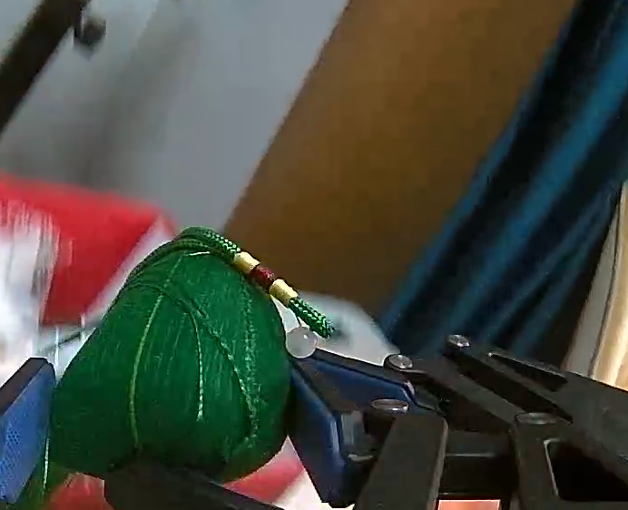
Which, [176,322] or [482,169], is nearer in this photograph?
[176,322]

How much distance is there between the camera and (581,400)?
18.8 cm

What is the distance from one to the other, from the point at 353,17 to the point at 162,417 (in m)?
0.737

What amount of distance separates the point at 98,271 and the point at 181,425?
0.371 m

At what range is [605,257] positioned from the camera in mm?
702

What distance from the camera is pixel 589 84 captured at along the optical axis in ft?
3.007

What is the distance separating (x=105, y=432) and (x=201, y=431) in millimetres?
21

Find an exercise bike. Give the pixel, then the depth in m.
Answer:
[33, 55], 0.895 m

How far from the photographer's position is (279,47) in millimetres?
907

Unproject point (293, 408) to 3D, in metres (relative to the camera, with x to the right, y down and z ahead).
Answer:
(-0.004, 0.032, 0.140)

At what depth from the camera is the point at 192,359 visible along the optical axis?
0.452ft

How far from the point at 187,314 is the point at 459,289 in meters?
0.955

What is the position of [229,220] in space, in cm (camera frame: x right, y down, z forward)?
(-11.8, -4.8, 93.8)

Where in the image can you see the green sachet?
(181,383)

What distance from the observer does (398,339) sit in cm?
114.1

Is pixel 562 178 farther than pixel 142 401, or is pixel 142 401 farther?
pixel 562 178

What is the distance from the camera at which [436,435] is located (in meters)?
0.098

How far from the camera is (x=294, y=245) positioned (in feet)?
3.025
